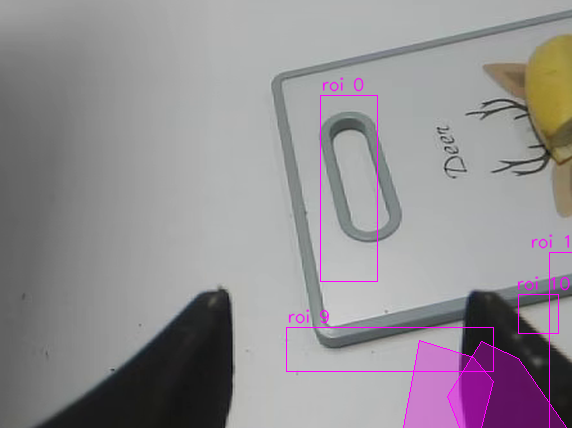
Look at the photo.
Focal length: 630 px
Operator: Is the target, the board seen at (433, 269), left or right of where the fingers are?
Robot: Right
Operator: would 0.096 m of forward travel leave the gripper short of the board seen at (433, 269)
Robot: Yes
